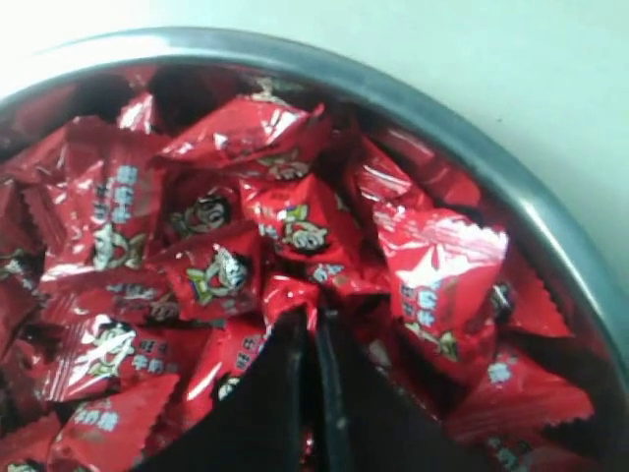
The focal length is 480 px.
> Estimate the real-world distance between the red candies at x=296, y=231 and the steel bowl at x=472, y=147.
Approximately 4.5 centimetres.
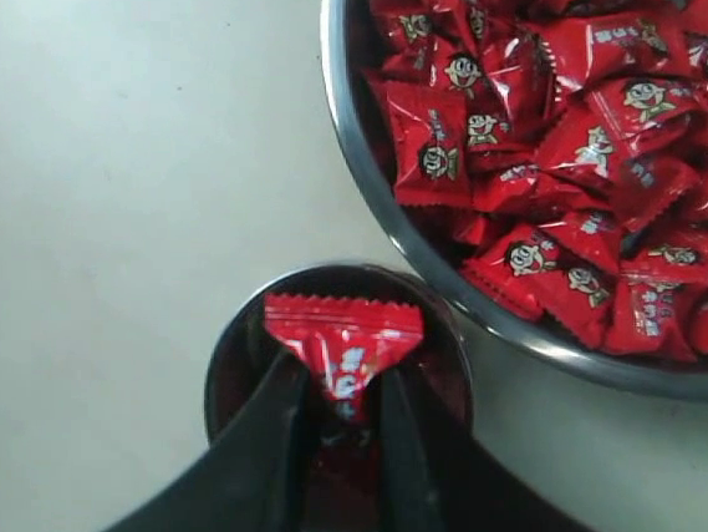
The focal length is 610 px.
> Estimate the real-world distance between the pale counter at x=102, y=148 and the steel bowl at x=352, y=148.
Approximately 11.2 centimetres.
